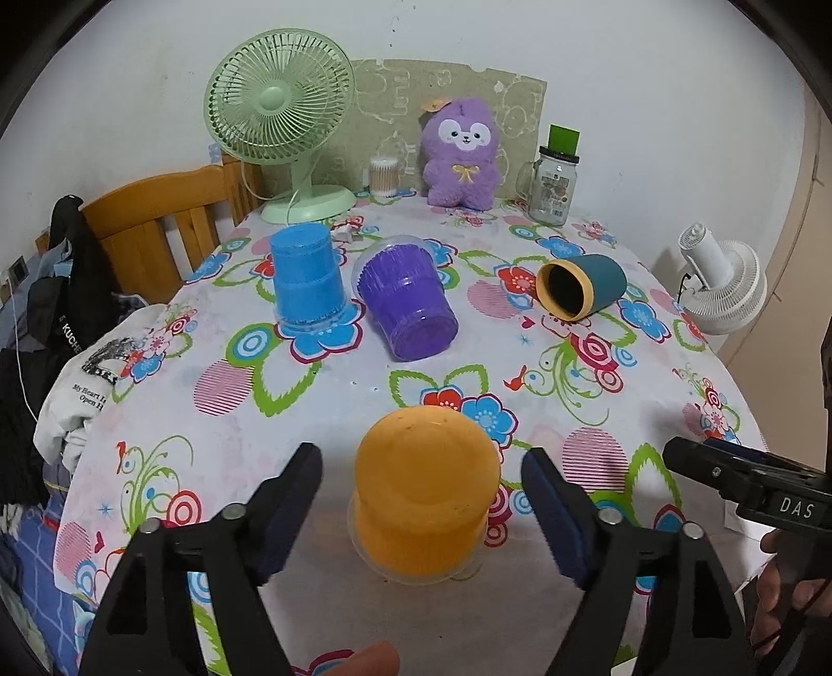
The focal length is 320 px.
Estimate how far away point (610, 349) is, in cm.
27.5
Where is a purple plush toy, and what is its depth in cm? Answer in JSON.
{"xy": [460, 139], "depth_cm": 44.2}
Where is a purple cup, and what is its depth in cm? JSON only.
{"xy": [397, 280], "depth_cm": 22.9}
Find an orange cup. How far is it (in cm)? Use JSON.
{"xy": [426, 463], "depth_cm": 10.7}
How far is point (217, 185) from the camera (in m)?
0.486
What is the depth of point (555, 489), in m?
0.084
